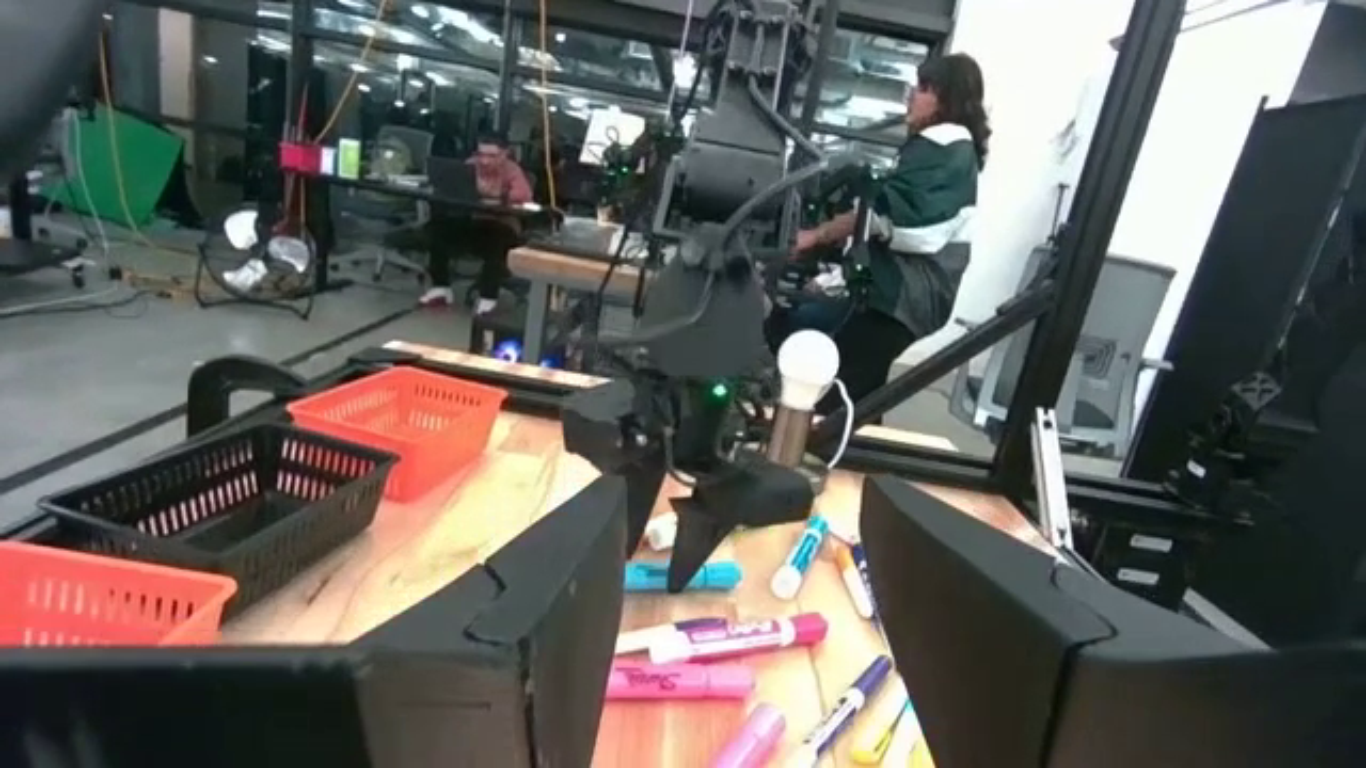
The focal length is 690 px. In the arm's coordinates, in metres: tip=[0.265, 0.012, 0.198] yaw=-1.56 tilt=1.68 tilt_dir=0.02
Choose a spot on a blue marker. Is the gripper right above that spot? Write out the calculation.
Blue marker: pixel (784, 585)
Going straight down, the gripper lands: below the image
Gap right in the image ≈ 0.086 m
Gap up in the image ≈ 0.345 m
Image right, in the arm's axes = (cos(yaw), sin(yaw)) = (cos(-1.56), sin(-1.56)) = (0.011, -1.000)
Image up, in the arm's axes = (-sin(yaw), cos(yaw)) = (1.000, 0.011)
Move = gap right × image right + gap up × image up = 0.086 × (0.011, -1.000) + 0.345 × (1.000, 0.011) = (0.346, -0.082) m
Goal = tip + move = (0.265, 0.012) + (0.346, -0.082) = (0.611, -0.070) m
Length of the move = √(0.346² + (-0.082)²) = 0.356 m
Lined up (within 0.02 m)? 0.356 ≥ 0.02, so no
